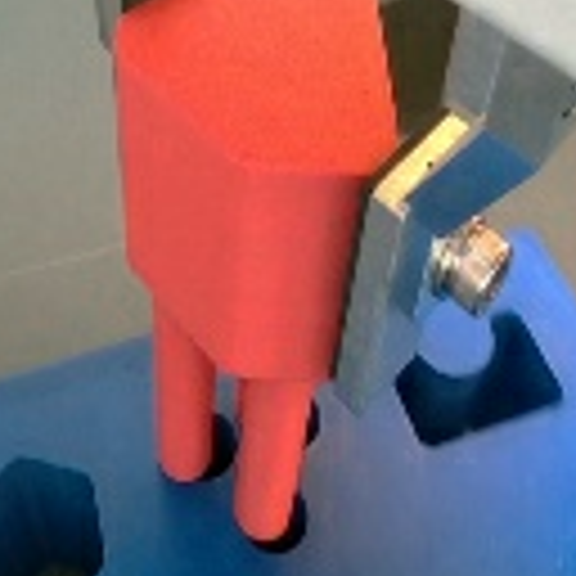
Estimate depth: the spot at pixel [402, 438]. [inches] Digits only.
8.4

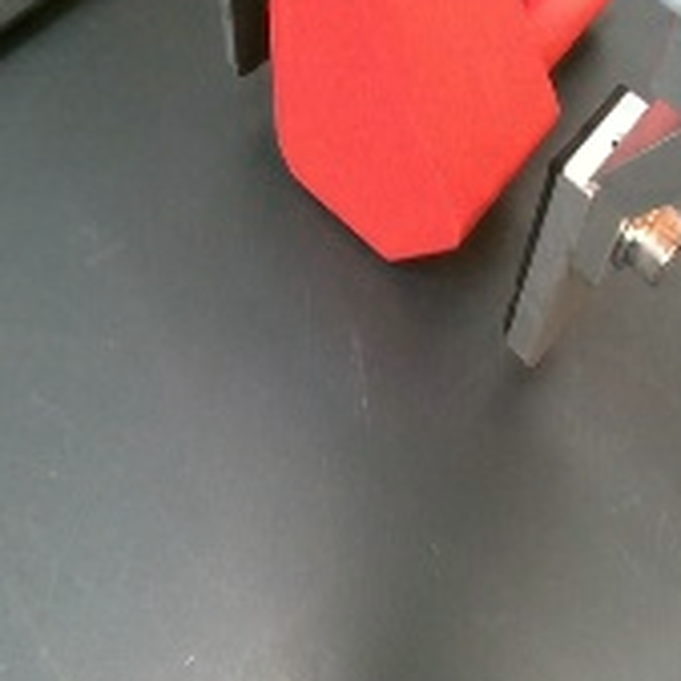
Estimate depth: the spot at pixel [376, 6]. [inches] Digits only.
4.6

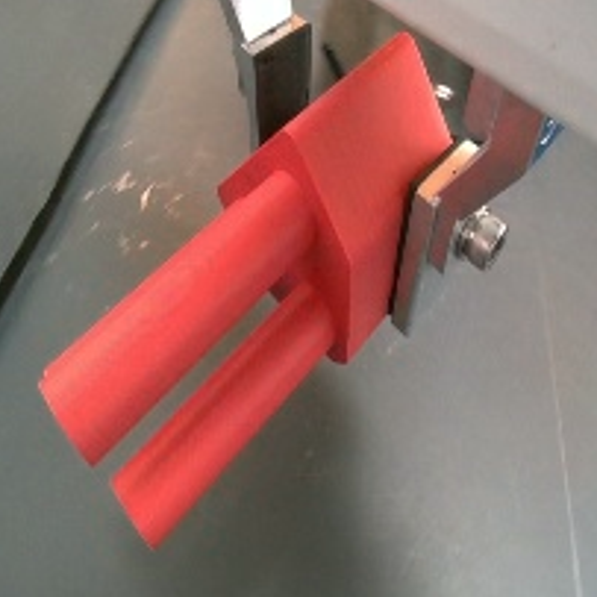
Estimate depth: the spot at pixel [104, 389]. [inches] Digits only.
3.7

